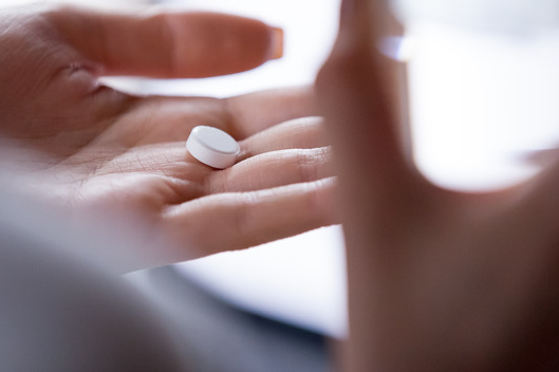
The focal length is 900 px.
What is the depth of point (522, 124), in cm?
15.2
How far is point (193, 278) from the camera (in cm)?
27.9
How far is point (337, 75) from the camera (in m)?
0.13
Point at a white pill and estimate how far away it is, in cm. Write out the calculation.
Location: (212, 147)
Endpoints: (189, 135), (236, 156)
Span in the image = √((236 − 189)² + (156 − 135)²) = 51 px
Physical span ≈ 1.1 cm
Distance from the camera = focal length × physical span / span in the image = 900 × 1.1 / 51 = 19.4 cm
